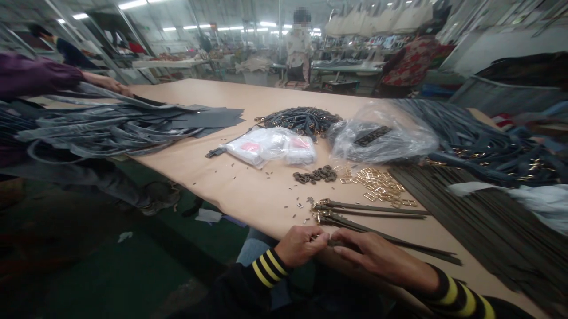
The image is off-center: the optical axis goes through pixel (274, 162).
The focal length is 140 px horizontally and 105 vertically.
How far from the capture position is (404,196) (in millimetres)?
367

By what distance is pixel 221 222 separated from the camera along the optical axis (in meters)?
1.00

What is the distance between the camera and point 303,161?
0.45 meters

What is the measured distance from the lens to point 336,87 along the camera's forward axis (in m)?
1.95

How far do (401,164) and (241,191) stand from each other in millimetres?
509

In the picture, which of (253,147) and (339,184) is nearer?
(339,184)

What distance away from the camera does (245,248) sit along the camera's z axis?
0.34 meters

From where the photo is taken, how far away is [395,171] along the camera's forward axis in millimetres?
432

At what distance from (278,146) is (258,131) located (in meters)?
0.14

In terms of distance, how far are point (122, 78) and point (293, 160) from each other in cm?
515.6

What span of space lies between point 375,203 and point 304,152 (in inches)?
10.22

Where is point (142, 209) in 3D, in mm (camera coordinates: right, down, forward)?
(-986, 470, 1050)

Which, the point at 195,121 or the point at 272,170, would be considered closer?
the point at 272,170

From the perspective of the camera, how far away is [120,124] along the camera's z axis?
1.789 ft

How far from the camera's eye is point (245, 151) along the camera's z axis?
0.47 meters

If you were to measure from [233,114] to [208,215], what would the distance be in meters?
0.97

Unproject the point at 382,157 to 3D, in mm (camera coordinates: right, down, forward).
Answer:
(316, -15, 416)

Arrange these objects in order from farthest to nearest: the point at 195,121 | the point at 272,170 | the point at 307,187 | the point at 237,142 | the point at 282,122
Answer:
the point at 195,121 → the point at 282,122 → the point at 237,142 → the point at 272,170 → the point at 307,187

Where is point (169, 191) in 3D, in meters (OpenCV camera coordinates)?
(-0.965, 0.363, 1.288)

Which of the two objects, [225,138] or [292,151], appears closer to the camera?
[292,151]

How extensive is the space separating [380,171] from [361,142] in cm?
15.2

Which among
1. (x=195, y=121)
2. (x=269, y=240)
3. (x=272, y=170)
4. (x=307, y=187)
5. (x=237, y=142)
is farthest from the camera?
(x=195, y=121)

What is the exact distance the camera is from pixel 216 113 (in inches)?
30.76
